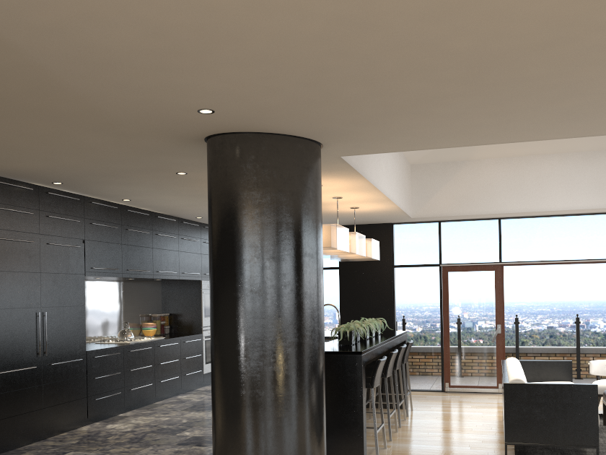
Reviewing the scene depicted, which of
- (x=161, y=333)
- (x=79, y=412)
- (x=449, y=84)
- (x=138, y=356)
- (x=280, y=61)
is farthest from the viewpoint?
(x=161, y=333)

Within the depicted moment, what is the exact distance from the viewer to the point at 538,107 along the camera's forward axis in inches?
159

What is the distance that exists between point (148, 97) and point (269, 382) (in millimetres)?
2019

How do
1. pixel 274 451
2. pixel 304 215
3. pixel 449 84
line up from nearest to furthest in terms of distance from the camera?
pixel 449 84, pixel 274 451, pixel 304 215

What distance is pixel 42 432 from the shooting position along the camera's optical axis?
611 centimetres

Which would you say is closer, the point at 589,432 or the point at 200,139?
the point at 200,139

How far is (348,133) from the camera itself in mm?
4598

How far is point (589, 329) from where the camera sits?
11106mm

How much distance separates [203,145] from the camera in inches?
192

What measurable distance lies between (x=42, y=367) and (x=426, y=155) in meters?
6.05

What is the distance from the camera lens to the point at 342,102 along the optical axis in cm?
386

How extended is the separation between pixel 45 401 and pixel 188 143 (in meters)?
3.21

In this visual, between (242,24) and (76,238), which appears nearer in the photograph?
(242,24)

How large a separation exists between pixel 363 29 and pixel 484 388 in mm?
8066

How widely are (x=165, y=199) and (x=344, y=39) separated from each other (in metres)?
4.94

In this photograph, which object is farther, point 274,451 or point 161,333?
point 161,333

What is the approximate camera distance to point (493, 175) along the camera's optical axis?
9494 mm

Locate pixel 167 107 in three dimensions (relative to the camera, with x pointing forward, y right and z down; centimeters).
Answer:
(391, -81, -71)

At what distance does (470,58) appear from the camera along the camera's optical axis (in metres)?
3.17

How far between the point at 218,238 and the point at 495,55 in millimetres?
2218

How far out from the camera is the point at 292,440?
437 cm

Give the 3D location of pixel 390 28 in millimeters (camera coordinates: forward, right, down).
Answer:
(2817, 375, -844)

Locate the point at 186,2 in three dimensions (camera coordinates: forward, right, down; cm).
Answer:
(255, -45, -86)
